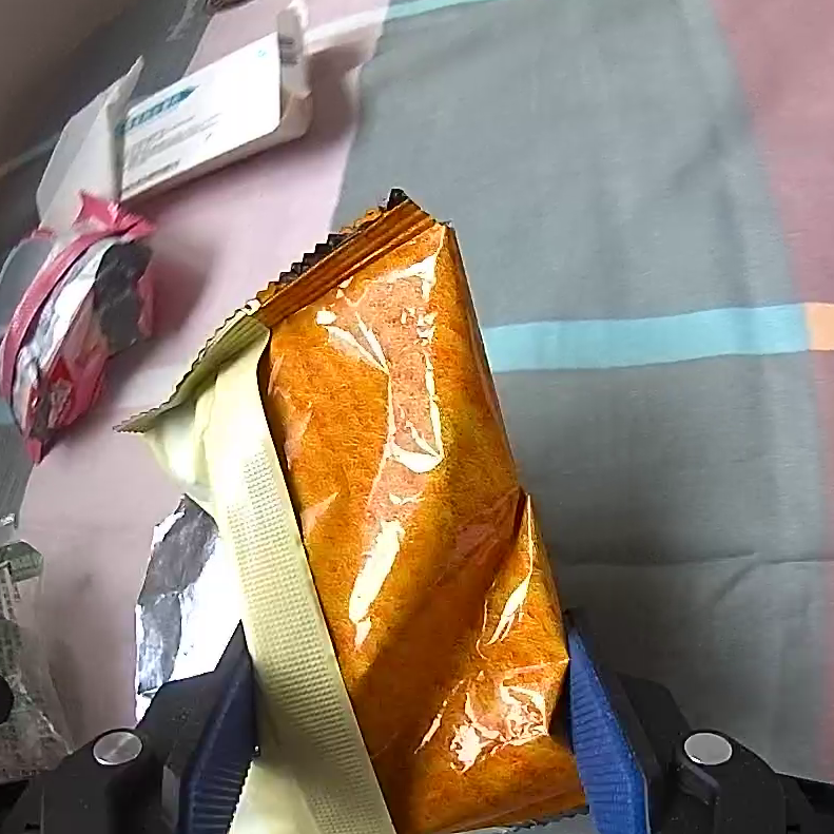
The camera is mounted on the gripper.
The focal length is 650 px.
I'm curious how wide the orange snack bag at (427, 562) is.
Roughly 1.5 in.
